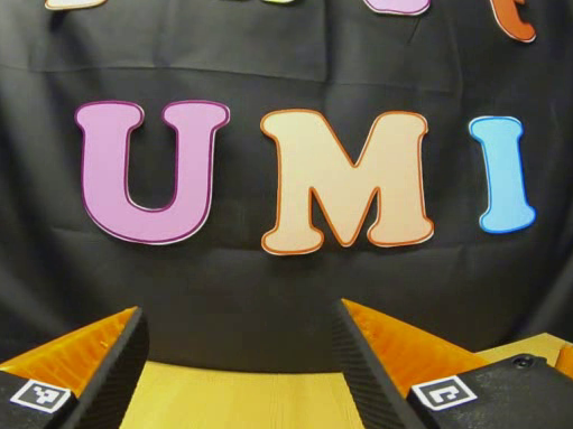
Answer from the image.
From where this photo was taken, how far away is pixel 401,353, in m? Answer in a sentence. From the viewpoint of this photo, pixel 401,353 is 0.115 m away.
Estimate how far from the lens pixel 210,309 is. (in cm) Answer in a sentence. The camera sees pixel 210,309 at a depth of 66.5 cm.
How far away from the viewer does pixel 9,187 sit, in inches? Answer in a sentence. The distance from the camera to pixel 9,187 is 22.8 in.
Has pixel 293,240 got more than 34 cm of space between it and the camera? Yes.
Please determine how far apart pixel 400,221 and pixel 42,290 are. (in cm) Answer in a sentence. Pixel 400,221 and pixel 42,290 sit about 74.3 cm from each other.
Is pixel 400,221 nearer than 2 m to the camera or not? Yes.
